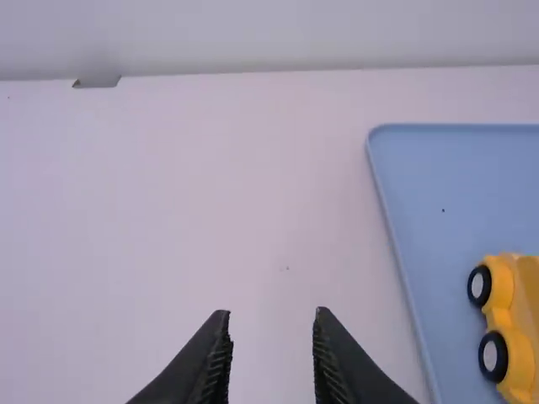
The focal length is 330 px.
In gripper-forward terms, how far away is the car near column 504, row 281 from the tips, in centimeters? About 9.5 cm along the axis.
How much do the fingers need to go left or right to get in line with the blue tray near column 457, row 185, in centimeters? From here, 18.2 cm right.
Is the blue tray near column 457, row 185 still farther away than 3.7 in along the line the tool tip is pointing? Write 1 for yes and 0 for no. 1
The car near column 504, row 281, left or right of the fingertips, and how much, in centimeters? It's 14.6 cm right.
